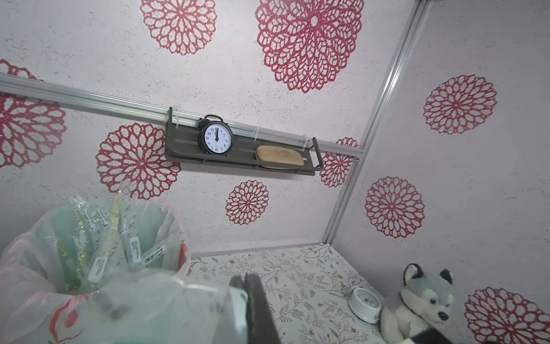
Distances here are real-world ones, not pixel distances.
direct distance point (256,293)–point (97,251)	34.6 cm
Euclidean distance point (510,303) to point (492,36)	66.8 cm
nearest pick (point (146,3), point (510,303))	point (146,3)
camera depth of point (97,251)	30.2 cm
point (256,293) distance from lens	7.6 cm
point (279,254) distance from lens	85.5 cm
